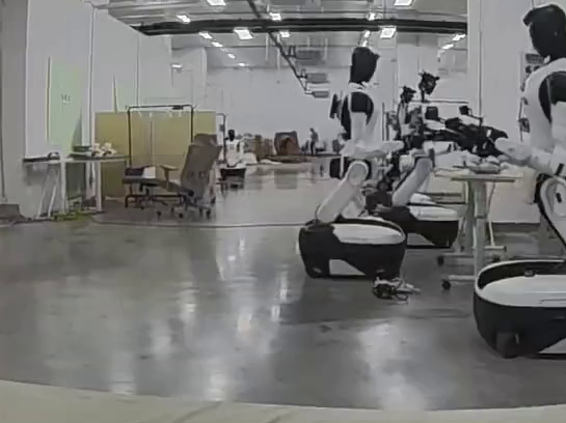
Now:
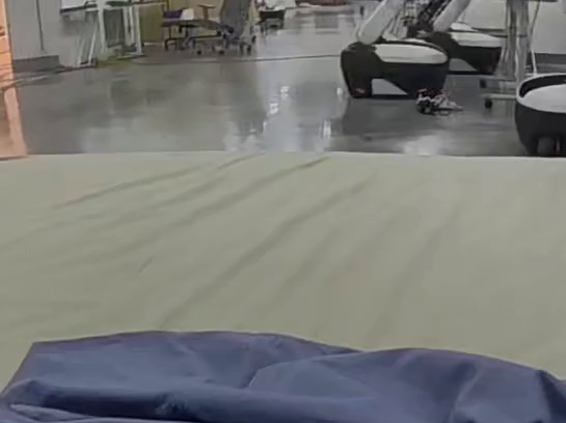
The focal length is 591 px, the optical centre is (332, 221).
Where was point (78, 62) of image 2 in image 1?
[38, 214]
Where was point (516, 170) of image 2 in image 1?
out of view
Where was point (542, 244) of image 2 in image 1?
out of view
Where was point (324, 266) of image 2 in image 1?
out of view
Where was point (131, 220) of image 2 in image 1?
out of view
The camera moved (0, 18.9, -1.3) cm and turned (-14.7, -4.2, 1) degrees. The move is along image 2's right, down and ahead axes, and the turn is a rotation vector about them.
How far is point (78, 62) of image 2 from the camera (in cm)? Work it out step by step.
In image 1: (38, 214)
Lens distortion: too large to triangulate
Depth ~ 692.5 cm
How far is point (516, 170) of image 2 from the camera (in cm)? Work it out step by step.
In image 1: out of view, so can't triangulate
Depth ~ 97.0 cm
